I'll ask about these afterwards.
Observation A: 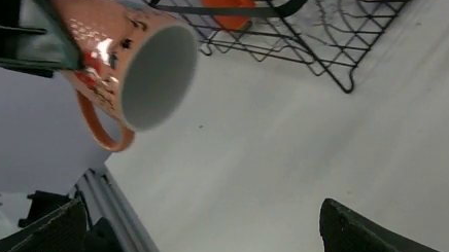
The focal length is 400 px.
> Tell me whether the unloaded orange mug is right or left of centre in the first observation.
left
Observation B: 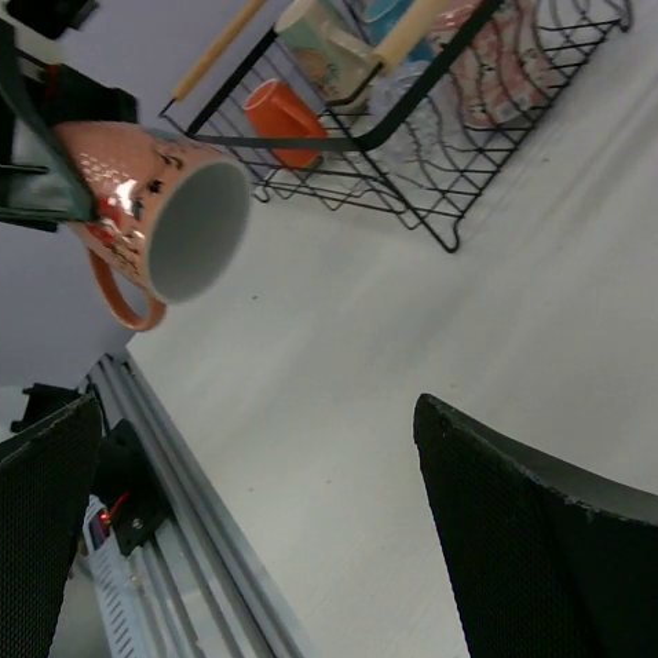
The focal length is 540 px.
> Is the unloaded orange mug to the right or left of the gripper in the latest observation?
left
